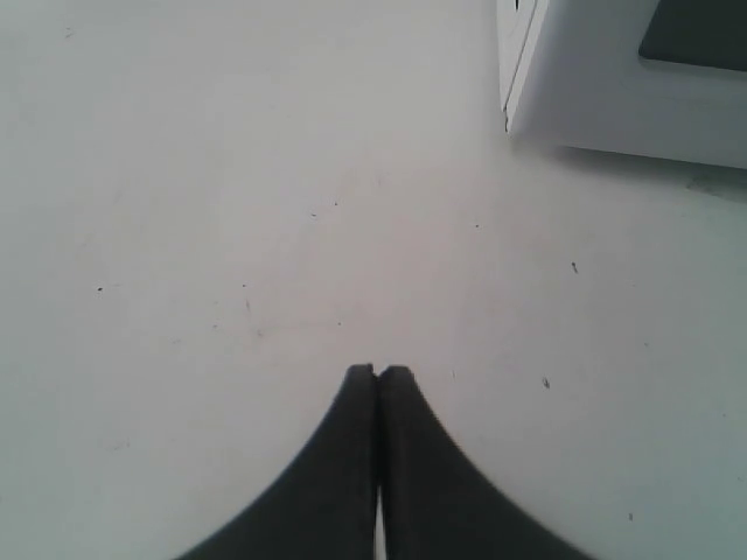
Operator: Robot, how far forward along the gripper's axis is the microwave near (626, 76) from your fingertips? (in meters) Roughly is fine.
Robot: About 0.23 meters.
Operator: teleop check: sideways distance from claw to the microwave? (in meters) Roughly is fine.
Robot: 0.14 meters to the right.
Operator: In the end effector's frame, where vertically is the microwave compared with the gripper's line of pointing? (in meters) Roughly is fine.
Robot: 0.05 meters up.
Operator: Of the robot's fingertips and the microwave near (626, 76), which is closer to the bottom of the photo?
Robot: The robot's fingertips.
